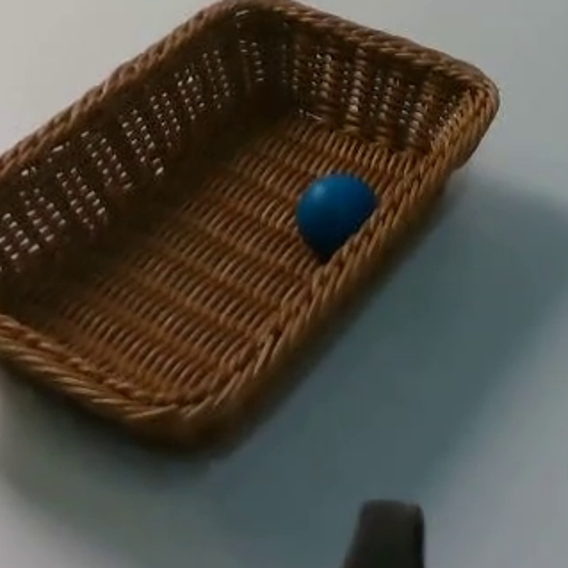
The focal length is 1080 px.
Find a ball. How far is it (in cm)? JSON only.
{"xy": [337, 212], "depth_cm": 54.5}
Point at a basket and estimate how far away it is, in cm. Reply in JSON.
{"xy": [198, 212], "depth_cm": 60.0}
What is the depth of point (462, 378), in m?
0.53
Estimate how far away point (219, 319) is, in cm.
54.1
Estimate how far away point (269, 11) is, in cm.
64.8
